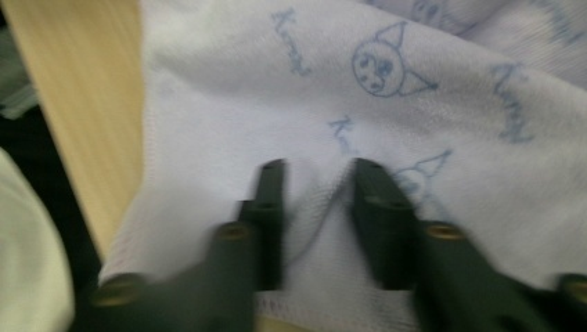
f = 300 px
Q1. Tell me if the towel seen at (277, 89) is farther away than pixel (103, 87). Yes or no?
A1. no

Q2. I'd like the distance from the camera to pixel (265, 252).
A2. The camera is separated from pixel (265, 252) by 0.076 m.

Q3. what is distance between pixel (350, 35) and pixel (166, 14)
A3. The estimated distance from pixel (166, 14) to pixel (350, 35) is 0.106 m.

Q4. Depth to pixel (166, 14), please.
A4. From the lens, pixel (166, 14) is about 0.158 m away.

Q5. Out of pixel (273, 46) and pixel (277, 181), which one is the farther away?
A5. Of pixel (273, 46) and pixel (277, 181), the one farther from the camera is pixel (273, 46).

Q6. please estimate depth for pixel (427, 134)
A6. Pixel (427, 134) lies at roughly 0.101 m from the camera.

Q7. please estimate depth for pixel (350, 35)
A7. From where the picture was taken, pixel (350, 35) is about 0.108 m away.

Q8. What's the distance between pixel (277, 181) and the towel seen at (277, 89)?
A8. In the real scene, pixel (277, 181) and the towel seen at (277, 89) are separated by 0.052 m, point to point.

